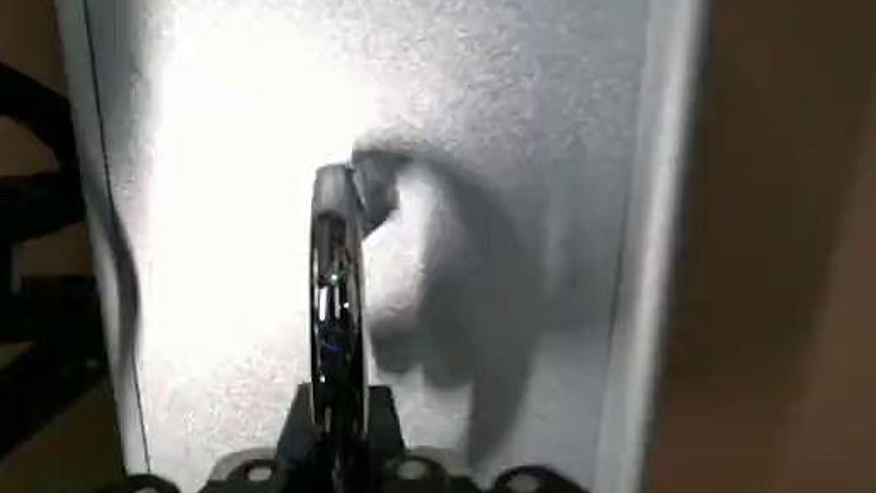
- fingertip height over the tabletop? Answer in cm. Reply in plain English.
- The tool tip's height over the tabletop is 17.4 cm.
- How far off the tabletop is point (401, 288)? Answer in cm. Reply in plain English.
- Point (401, 288) is 13.9 cm above the tabletop.
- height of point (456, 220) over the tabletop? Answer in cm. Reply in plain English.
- Point (456, 220) is 13.8 cm above the tabletop.
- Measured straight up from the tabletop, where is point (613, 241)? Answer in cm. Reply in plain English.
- Relative to the tabletop, the height of point (613, 241) is 13.5 cm.
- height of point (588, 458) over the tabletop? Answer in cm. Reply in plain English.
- Point (588, 458) is 13.5 cm above the tabletop.
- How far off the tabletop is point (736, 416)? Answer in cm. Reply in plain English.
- Measured up from the tabletop, point (736, 416) is at 0.0 cm.
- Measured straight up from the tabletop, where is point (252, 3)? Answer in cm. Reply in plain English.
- Measured up from the tabletop, point (252, 3) is at 14.2 cm.
